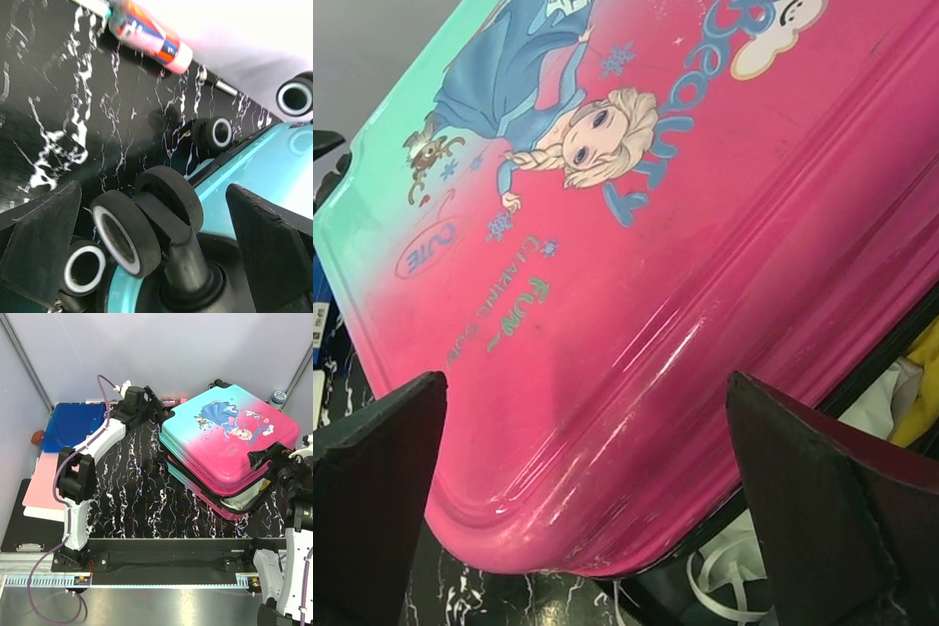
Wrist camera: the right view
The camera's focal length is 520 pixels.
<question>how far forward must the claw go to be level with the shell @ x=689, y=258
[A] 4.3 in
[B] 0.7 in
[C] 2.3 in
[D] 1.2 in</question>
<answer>C</answer>
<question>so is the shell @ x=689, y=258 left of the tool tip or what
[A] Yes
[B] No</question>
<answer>B</answer>
